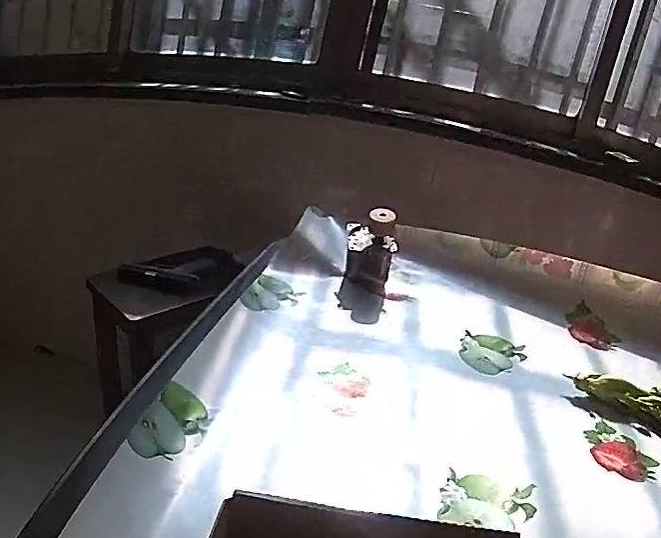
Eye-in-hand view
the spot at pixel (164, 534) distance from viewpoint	0.383 m
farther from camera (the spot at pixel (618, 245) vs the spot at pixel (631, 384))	the spot at pixel (618, 245)
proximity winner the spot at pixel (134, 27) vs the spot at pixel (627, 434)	the spot at pixel (627, 434)
